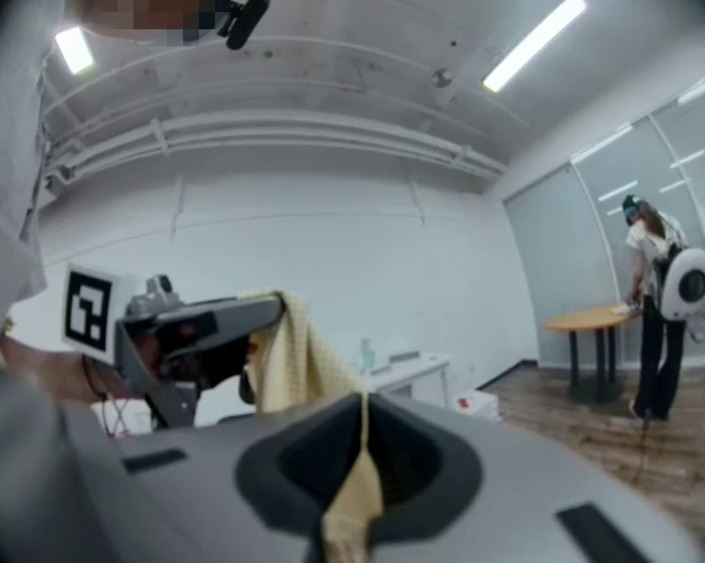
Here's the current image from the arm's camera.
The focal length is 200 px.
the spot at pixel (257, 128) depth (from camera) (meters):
1.4
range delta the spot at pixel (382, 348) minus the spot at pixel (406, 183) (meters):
-0.6
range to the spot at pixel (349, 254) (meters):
1.8
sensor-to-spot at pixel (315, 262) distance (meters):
1.7
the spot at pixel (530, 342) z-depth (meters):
2.1
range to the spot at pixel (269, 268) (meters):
1.6
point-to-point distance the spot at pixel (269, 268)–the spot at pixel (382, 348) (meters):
1.2
